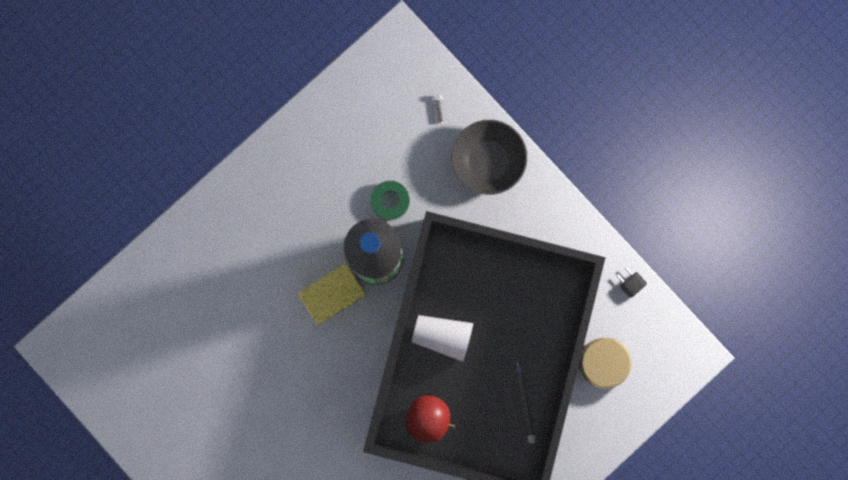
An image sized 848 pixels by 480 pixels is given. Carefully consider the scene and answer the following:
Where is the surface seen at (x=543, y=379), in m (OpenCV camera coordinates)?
(0.201, 0.234, 2.429)

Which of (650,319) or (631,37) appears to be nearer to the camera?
(650,319)

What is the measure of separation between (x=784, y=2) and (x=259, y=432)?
66.10 inches

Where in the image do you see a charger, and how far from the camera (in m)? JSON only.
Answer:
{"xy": [632, 284], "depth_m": 2.421}

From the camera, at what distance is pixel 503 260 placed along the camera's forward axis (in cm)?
244.8

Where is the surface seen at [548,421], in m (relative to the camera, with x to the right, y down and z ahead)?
(0.209, 0.304, 2.422)

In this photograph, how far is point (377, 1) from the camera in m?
3.34

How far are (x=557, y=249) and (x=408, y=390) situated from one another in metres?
0.35

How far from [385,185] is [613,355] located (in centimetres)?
47.6

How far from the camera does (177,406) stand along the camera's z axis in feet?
7.97

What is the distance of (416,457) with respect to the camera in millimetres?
2311

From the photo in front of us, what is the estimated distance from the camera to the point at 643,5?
3.34m

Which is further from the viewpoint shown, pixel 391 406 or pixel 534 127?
pixel 534 127

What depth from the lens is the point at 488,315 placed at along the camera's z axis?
8.002ft

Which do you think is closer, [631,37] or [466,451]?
[466,451]

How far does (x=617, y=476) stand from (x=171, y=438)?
119.9 cm

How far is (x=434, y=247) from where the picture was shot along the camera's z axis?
245.0 centimetres

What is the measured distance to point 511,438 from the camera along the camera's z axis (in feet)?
7.94

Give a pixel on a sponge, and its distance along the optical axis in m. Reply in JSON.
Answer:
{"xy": [332, 294], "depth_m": 2.414}
